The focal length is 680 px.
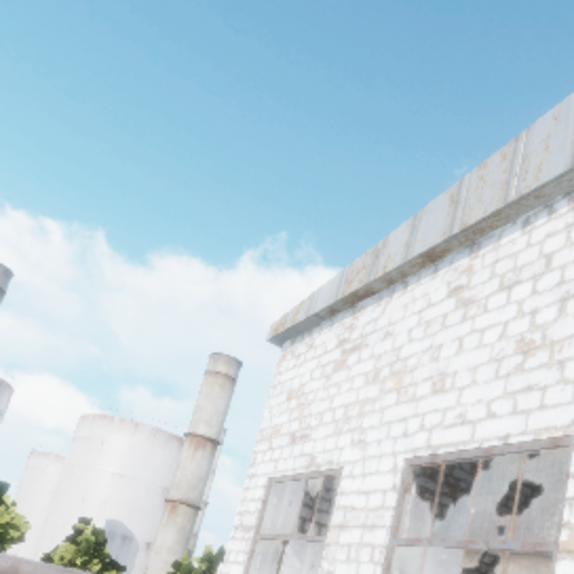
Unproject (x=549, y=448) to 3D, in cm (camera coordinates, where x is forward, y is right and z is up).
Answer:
(647, 269, -164)

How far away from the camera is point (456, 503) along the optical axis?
49.5 ft

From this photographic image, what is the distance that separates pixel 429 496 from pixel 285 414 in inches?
177

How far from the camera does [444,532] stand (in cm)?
1470

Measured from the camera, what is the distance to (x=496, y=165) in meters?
9.25

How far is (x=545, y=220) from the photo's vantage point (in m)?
8.23

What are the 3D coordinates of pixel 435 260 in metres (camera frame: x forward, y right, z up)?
(10.19, 2.25, 0.32)

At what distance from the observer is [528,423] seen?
683 cm

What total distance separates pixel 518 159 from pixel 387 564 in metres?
5.39

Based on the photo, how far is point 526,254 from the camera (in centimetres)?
826

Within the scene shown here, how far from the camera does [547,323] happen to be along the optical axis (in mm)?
7306

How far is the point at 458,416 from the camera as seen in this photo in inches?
314

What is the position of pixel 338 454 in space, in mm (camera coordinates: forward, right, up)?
(10316, 828, -2665)

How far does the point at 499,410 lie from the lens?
24.1 feet
